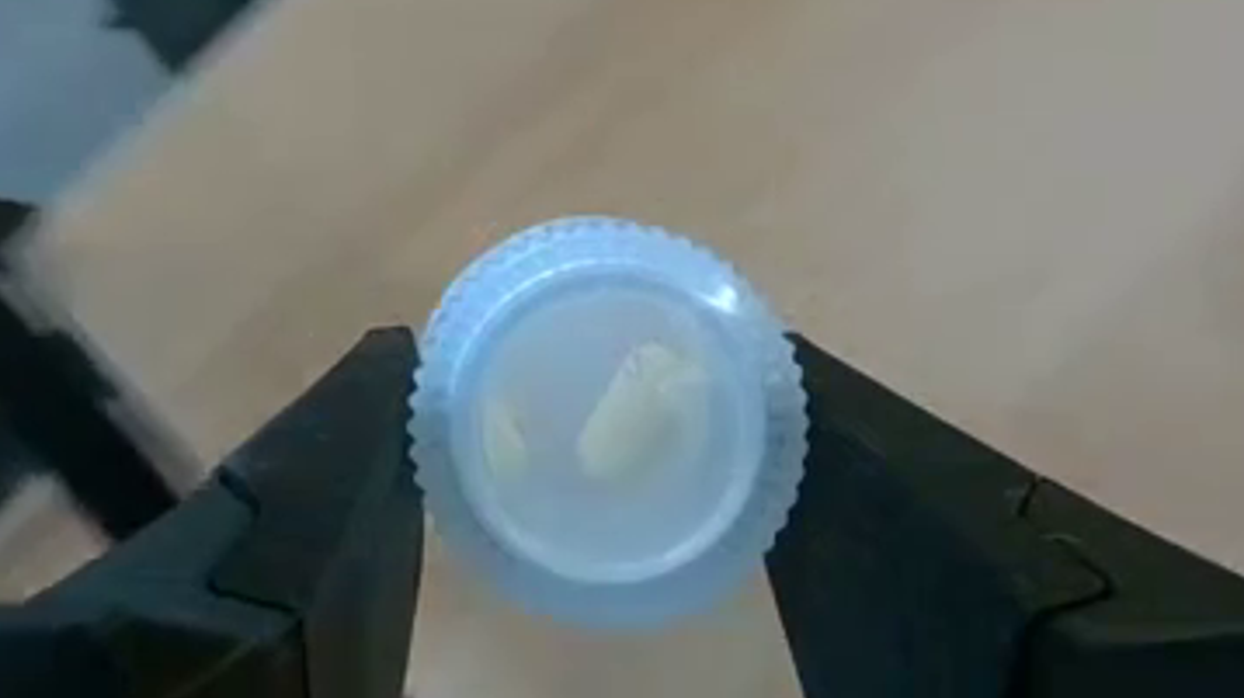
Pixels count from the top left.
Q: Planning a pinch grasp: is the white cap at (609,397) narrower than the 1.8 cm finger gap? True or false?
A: false
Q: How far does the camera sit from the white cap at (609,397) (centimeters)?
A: Maybe 9 cm.
